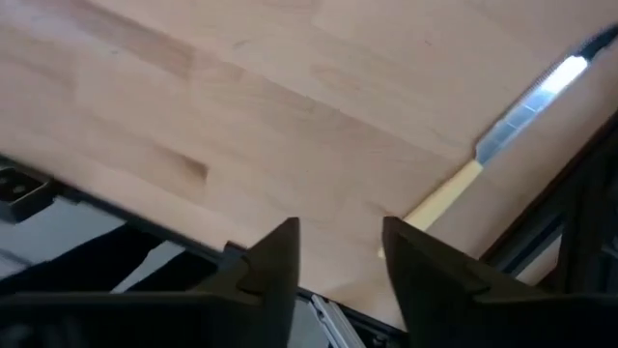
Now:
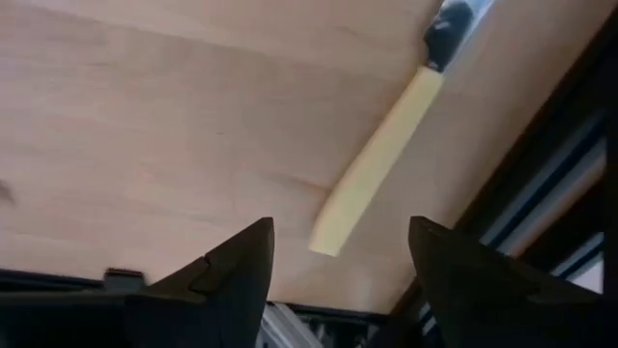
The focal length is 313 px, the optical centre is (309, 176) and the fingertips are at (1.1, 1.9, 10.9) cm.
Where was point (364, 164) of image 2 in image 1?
[425, 208]
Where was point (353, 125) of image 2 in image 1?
[425, 182]
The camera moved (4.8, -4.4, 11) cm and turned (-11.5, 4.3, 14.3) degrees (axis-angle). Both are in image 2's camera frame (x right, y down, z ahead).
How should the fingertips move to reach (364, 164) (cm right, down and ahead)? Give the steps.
In image 1: (425, 208)
Lens distortion: small
Without the rotation = (425, 208) rotated by (11.5, -4.3, -14.3) degrees = (396, 119)
Shift in y = 119 - 164 = -45 px
Pixels from centre = 119 - 176 = -57 px
Depth = (focal length * move down - pixels from centre * move ahead) / shift = (313 * (-4.4) - (-57) * 11) / (-45) = (-1377.2 - (-627)) / (-45) = -750.2 / (-45) = 16.7 cm
Right of the camera = (x - centre x) * depth / focal length = (364 - 309) * 16.7 / 313 = 2.9 cm
Down from the camera = (y - centre y) * depth / focal length = (164 - 176) * 16.7 / 313 = -0.6 cm
Offset = (right, down, depth) - fingertips = (2.9, -0.6, 16.7) - (1.1, 1.9, 10.9) = (1.8, -2.5, 5.8) cm
Between the fingers? no
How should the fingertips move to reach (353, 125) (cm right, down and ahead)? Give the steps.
In image 1: (425, 182)
Lens distortion: small
Without the rotation = (425, 182) rotated by (11.5, -4.3, -14.3) degrees = (392, 94)
Shift in x = 392 - 353 = 39 px
Pixels from centre = 392 - 309 = 83 px
Depth = (focal length * move right - pixels from centre * move ahead) / shift = (313 * 4.8 - 83 * 11) / 39 = (1502.4 - 913) / 39 = 589.4 / 39 = 15.1 cm
Right of the camera = (x - centre x) * depth / focal length = (353 - 309) * 15.1 / 313 = 2.1 cm
Down from the camera = (y - centre y) * depth / focal length = (125 - 176) * 15.1 / 313 = -2.5 cm
Offset = (right, down, depth) - fingertips = (2.1, -2.5, 15.1) - (1.1, 1.9, 10.9) = (1.0, -4.4, 4.2) cm
Between the fingers? no
